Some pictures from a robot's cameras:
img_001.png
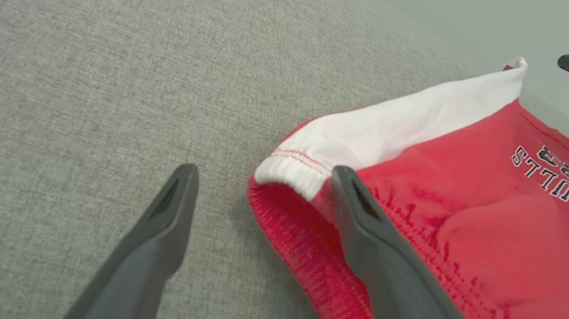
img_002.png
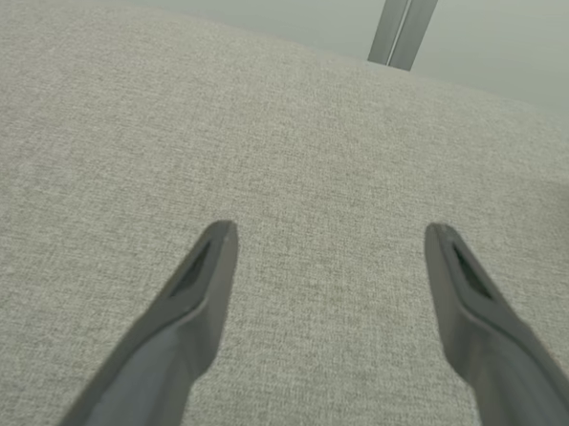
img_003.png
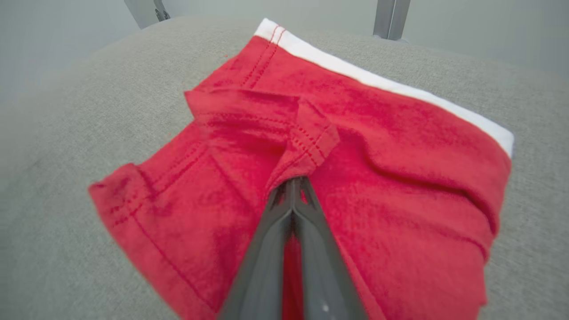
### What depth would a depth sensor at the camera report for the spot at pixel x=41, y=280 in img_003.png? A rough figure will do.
15 cm

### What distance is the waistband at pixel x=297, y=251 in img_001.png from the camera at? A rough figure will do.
12 cm

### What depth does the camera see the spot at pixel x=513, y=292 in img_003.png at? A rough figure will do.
10 cm

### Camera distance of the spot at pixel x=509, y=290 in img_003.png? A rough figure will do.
10 cm

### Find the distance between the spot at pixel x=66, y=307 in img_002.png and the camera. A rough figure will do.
18 cm

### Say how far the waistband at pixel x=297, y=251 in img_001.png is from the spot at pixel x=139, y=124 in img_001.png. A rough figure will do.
8 cm

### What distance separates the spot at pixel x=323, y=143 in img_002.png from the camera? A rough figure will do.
29 cm

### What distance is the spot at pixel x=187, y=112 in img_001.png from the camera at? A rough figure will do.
14 cm

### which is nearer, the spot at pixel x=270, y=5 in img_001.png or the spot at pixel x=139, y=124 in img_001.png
The spot at pixel x=139, y=124 in img_001.png

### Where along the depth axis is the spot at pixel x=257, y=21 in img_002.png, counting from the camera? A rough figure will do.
72 cm

